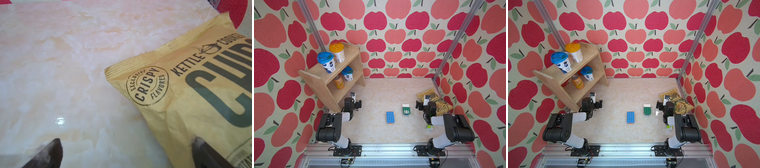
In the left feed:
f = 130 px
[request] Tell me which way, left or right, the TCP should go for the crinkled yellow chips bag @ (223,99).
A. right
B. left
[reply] A.
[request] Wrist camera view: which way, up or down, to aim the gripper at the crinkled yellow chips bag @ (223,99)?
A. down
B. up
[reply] B.
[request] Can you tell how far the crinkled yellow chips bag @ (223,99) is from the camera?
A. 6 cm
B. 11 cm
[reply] B.
